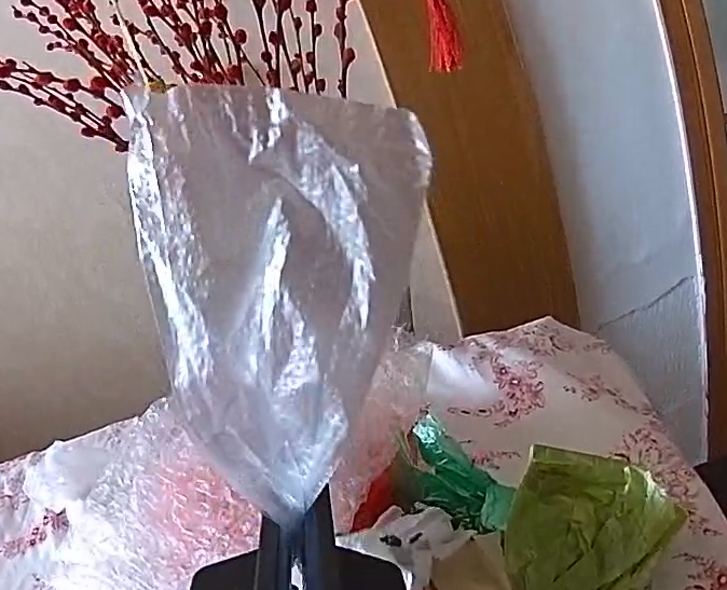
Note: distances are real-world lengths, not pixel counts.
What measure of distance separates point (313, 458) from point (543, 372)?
288 mm

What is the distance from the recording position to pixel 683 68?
0.74 m

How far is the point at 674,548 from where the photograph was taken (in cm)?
25.1

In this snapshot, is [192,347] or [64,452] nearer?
[192,347]

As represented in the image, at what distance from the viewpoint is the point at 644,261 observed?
2.838 ft

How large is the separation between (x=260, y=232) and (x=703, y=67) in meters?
0.82

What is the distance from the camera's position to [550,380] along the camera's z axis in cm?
36.1

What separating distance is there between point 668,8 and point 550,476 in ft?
2.30

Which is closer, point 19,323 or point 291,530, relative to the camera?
point 291,530

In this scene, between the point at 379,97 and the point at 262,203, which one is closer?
the point at 262,203

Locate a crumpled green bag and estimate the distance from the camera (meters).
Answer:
(585, 539), 0.229 meters

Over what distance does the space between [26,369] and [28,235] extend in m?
0.23

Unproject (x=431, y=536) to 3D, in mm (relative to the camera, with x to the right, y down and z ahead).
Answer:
(27, 90, 237)

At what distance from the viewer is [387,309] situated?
0.336ft

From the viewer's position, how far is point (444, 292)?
34.46 inches

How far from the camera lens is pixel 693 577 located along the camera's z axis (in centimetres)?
23.5

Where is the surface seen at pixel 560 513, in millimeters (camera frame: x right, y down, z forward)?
(77, 82, 238)

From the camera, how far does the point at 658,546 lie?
0.22 metres

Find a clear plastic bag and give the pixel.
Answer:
(277,286)
